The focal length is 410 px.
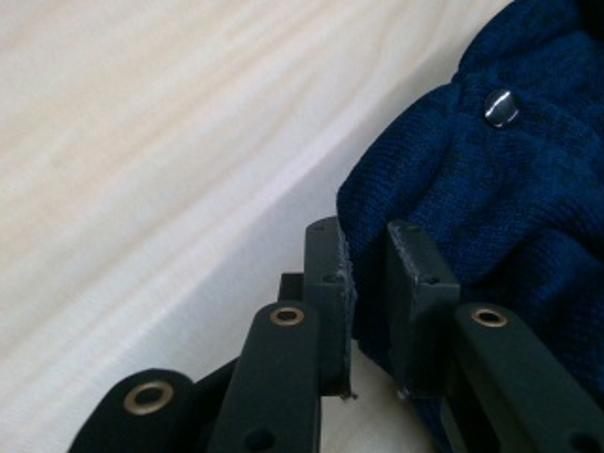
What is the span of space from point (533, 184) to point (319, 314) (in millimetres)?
92

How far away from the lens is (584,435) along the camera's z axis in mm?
45

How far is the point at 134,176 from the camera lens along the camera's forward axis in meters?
0.174

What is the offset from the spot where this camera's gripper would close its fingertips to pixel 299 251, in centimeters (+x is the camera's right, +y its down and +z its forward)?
(-1.7, 0.3, 5.1)

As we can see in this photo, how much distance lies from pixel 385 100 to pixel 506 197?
9.1 cm

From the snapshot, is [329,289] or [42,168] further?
[42,168]

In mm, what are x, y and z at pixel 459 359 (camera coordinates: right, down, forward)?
(26, 22, 65)

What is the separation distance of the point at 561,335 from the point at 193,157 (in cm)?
14.9

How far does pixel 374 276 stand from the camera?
0.323 ft

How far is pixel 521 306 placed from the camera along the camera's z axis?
105mm

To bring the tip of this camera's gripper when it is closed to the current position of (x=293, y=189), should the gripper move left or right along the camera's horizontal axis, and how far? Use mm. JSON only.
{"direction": "left", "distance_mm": 20}

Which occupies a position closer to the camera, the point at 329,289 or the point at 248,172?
the point at 329,289

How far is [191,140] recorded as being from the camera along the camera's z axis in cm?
18.3

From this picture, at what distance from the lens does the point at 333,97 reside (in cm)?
19.6

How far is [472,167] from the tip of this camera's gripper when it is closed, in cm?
4.9

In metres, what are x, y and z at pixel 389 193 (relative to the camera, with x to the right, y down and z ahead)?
(0.023, -0.008, 0.104)

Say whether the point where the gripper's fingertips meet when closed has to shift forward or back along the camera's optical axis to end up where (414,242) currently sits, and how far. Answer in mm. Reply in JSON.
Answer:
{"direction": "back", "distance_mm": 24}

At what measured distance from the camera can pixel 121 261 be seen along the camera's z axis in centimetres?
16.0

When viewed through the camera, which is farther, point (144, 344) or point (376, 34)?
point (376, 34)

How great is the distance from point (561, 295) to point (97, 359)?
148 mm

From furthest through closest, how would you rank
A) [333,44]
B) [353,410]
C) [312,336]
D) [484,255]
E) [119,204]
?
[333,44], [119,204], [353,410], [484,255], [312,336]

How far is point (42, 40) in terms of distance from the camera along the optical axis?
0.202 m

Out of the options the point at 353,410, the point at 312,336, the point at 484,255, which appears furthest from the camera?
the point at 353,410

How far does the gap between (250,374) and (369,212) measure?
55mm

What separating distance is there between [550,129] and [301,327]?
130 millimetres

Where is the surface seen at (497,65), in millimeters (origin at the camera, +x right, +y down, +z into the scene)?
(80, -66, 162)

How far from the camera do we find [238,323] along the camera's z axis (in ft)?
0.498
